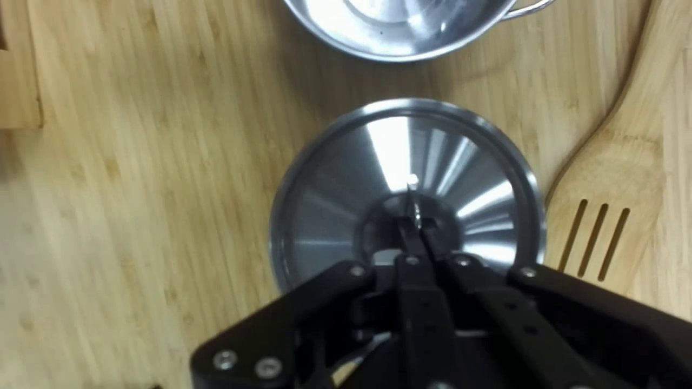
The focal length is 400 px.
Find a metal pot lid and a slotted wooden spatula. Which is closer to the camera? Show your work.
Metal pot lid: at (407, 141), depth ≈ 16.7 cm
Slotted wooden spatula: at (604, 201), depth ≈ 22.7 cm
Compare the depths: 16.7 < 22.7
Closer to the camera: metal pot lid
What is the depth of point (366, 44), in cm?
21.7
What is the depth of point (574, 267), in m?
0.237
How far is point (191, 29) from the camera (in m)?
0.233
